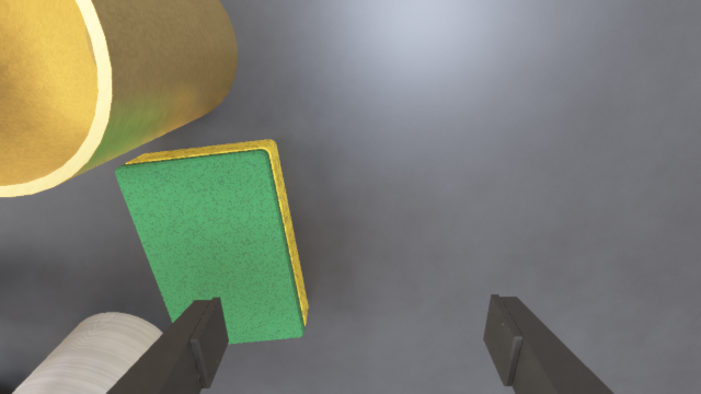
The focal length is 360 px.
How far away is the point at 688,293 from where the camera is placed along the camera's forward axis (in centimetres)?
23.2

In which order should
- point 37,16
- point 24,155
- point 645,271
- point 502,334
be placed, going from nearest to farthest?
point 502,334 → point 24,155 → point 37,16 → point 645,271

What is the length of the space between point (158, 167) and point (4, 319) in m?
0.176

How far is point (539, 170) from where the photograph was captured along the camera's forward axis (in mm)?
198

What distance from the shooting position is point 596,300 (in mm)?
233

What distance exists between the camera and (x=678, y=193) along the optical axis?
8.05 inches

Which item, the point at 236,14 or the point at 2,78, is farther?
the point at 236,14

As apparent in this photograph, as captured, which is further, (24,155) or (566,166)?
(566,166)

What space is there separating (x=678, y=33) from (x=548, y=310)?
16.8 centimetres

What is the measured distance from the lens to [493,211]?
0.681 ft

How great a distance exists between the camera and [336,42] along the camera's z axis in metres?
0.172

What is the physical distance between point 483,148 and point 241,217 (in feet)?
0.432

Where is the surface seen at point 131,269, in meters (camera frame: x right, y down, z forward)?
(-0.134, 0.045, 0.220)

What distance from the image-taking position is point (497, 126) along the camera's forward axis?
189mm

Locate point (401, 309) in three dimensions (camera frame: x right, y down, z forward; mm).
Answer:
(33, 73, 234)

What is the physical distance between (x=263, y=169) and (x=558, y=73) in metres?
0.152

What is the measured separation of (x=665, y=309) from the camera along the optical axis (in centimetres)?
23.6
